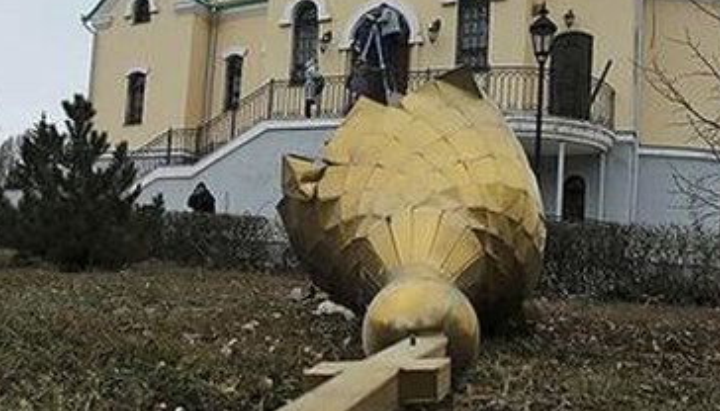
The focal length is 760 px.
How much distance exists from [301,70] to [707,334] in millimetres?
17371

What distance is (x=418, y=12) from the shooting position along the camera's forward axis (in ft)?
69.7

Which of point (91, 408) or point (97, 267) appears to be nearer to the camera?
point (91, 408)

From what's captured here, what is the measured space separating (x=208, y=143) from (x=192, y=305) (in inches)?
739

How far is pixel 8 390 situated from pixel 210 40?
24.3 metres

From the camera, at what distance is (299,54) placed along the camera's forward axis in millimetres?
22967

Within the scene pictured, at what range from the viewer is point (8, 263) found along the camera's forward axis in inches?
402

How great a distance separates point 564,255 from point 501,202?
792 centimetres

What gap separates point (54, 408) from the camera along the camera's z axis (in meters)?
2.68

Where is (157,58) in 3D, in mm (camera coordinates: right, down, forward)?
(-6962, -5059, 26064)

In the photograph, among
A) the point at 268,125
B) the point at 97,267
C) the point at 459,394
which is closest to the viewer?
the point at 459,394

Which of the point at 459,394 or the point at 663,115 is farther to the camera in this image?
the point at 663,115

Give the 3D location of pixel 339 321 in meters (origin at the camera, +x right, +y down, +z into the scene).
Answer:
(-0.16, 0.87, 5.66)

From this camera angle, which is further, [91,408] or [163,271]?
[163,271]

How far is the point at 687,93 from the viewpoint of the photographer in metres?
20.5

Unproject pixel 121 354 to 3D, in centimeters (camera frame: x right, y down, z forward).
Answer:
(-117, 74, 371)

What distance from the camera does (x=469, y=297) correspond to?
406 cm

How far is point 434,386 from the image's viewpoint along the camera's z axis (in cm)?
270

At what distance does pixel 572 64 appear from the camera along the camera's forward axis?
66.9 ft

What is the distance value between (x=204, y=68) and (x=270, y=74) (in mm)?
3934

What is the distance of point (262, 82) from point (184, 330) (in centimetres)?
1978

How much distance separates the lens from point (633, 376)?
13.9ft

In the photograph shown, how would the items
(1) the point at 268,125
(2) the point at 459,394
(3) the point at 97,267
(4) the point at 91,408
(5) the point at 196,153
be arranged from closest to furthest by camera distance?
1. (4) the point at 91,408
2. (2) the point at 459,394
3. (3) the point at 97,267
4. (1) the point at 268,125
5. (5) the point at 196,153
